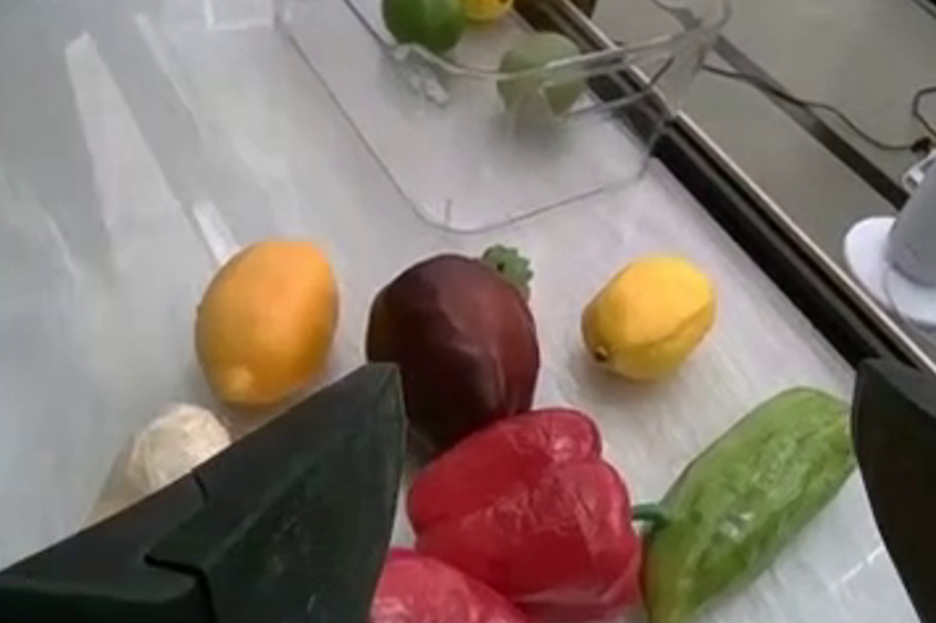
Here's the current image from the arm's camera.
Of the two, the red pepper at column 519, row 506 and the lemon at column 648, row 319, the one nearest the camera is the red pepper.
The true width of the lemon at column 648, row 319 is 6.2 cm.
